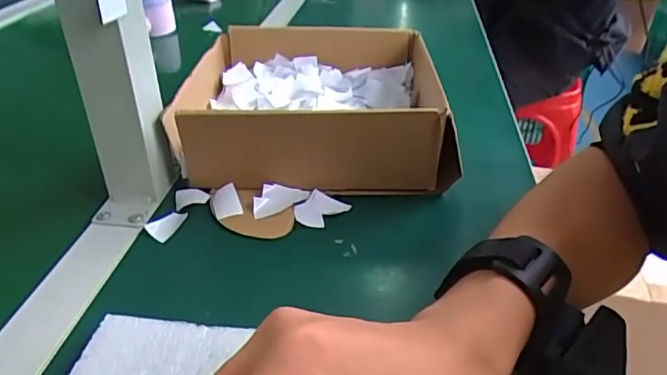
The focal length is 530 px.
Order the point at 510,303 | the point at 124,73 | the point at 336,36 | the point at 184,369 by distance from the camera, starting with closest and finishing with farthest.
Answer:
the point at 510,303 < the point at 184,369 < the point at 124,73 < the point at 336,36

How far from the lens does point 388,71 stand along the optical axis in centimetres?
54.9

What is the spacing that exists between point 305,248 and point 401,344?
0.606ft

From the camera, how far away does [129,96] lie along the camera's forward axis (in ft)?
1.217

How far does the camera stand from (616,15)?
4.240ft

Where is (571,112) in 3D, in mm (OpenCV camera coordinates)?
(621, -195, 1392)

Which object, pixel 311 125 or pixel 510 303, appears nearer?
pixel 510 303

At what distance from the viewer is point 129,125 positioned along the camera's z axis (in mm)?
384

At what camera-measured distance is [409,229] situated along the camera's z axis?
40.1cm

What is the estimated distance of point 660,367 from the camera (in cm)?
96.9

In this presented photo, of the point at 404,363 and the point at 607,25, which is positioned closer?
the point at 404,363

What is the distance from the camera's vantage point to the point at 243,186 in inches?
16.77

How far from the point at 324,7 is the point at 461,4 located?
269mm

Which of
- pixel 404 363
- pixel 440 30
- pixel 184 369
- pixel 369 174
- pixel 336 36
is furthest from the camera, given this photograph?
pixel 440 30

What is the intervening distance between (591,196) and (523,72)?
1.029m

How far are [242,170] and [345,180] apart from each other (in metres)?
0.081

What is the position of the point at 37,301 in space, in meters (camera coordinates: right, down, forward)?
(-0.184, 0.071, 0.333)

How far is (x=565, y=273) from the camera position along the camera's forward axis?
0.266 metres

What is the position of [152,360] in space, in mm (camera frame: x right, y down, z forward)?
(-96, 91, 282)

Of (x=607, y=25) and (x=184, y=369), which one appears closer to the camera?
(x=184, y=369)

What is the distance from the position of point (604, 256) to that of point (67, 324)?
0.312m

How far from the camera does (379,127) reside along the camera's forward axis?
0.395 m

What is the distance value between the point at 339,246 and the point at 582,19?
3.626 feet
